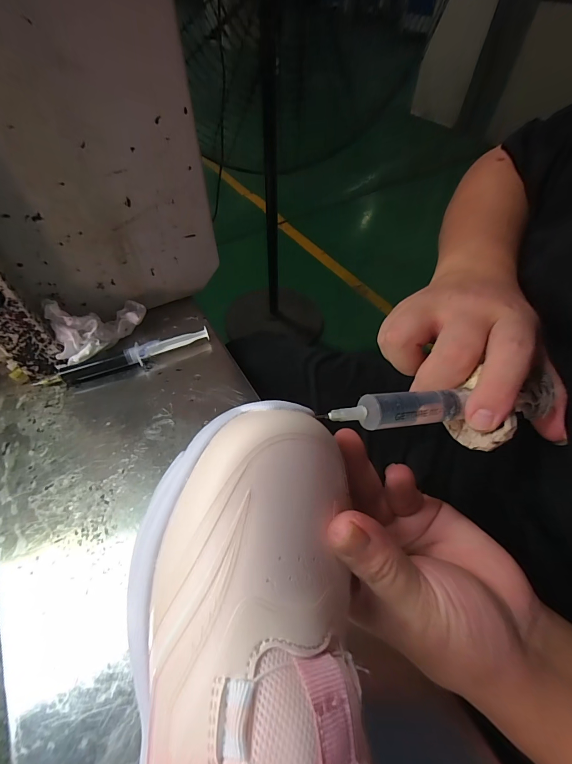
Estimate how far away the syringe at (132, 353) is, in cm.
35.3
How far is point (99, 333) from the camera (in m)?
0.330
